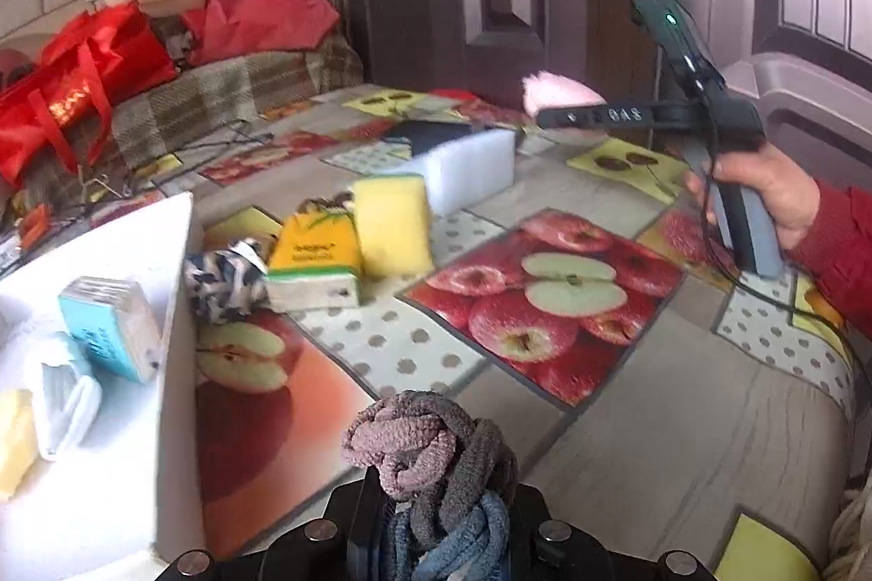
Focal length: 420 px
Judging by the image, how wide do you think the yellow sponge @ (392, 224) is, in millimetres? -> That'd be about 42 millimetres.
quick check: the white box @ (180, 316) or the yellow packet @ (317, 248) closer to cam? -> the white box
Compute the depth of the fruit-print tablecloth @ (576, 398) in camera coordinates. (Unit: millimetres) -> Estimated at 184 millimetres.
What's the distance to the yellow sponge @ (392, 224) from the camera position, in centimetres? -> It's roughly 22.9 centimetres from the lens.
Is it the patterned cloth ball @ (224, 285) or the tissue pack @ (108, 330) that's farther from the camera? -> The patterned cloth ball.
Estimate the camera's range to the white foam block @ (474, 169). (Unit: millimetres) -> That's 296 millimetres.
